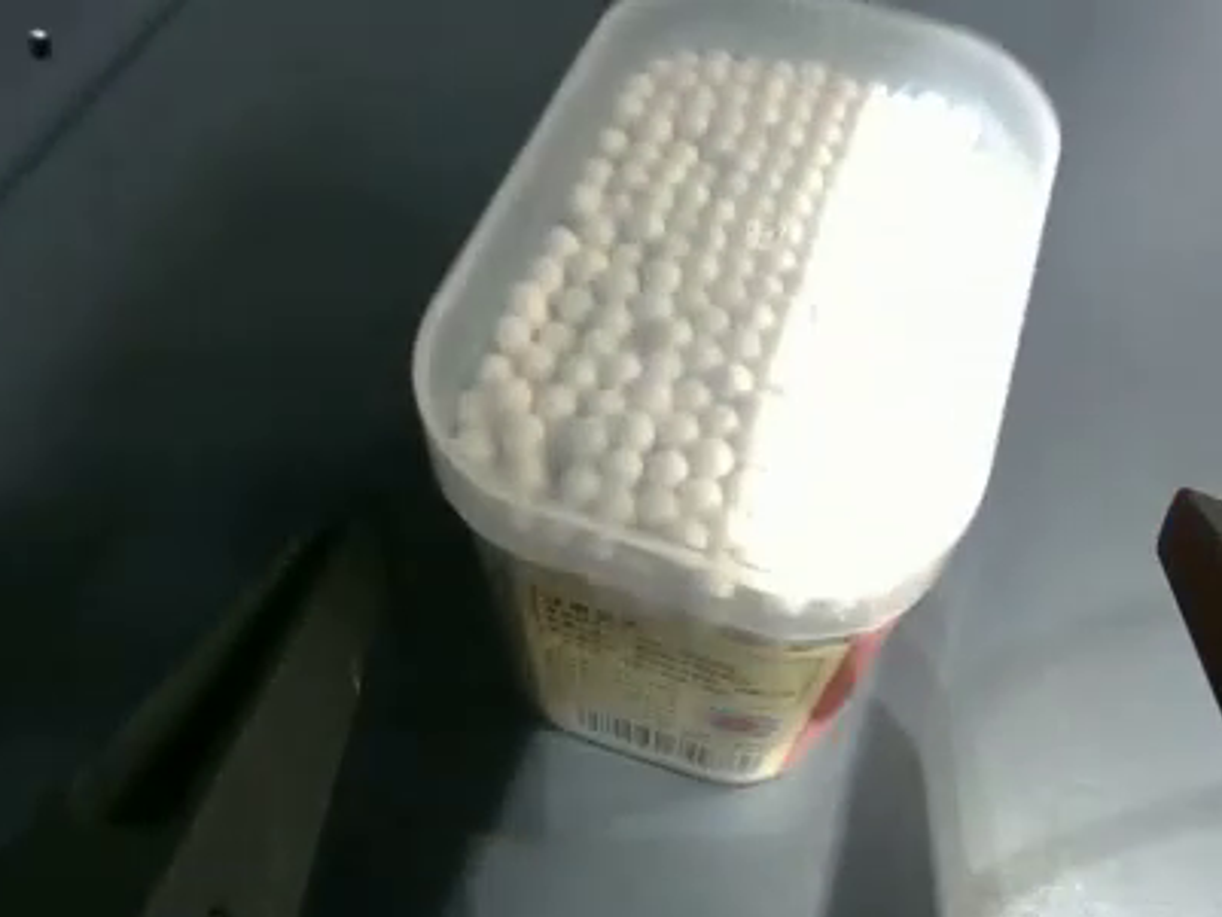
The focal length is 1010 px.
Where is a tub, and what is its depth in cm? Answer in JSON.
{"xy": [742, 333], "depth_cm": 11.4}
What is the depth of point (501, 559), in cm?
11.1
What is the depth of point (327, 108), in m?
0.235
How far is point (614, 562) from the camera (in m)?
0.103
